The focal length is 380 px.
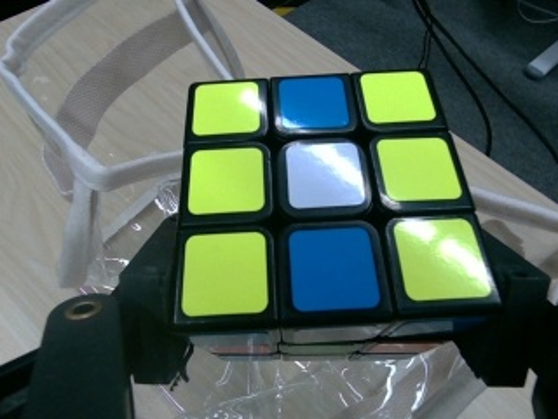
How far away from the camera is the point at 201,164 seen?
78 mm

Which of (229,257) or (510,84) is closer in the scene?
(229,257)

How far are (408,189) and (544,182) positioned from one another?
4.558ft

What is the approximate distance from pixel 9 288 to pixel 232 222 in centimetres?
30.1

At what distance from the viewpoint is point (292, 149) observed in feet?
0.26

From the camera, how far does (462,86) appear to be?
1374mm

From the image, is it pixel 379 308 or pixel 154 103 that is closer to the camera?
pixel 379 308

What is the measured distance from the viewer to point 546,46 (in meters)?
1.51

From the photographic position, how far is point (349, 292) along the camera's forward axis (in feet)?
0.21

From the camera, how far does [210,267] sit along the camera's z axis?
0.223 ft

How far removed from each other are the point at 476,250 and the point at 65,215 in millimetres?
334

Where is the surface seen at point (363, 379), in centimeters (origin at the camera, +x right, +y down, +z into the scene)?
(6.1, 12.3, 27.4)

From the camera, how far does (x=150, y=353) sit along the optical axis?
0.07 m

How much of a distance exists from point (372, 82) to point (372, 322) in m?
0.05

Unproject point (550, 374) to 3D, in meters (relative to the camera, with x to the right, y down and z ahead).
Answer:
(0.046, 0.028, 0.064)

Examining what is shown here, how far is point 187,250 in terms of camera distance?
0.228 feet

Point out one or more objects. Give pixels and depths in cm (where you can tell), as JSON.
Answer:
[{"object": "clear bag", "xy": [110, 175]}, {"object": "puzzle cube", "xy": [321, 198], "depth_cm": 7.4}]

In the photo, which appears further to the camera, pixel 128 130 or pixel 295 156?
pixel 128 130
